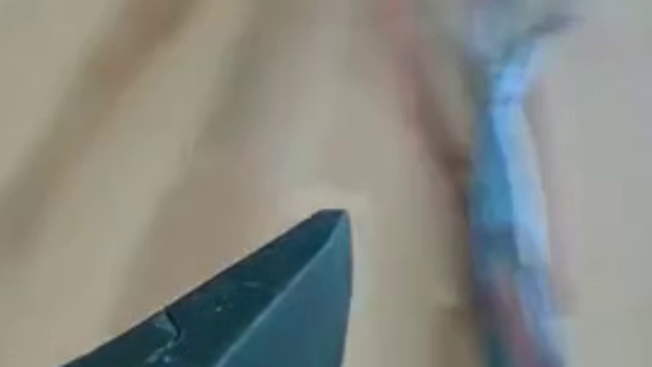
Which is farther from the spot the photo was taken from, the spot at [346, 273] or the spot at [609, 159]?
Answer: the spot at [609, 159]
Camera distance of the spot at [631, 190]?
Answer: 283 mm
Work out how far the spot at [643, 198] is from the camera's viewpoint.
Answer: 281 mm
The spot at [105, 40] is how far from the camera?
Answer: 316 mm
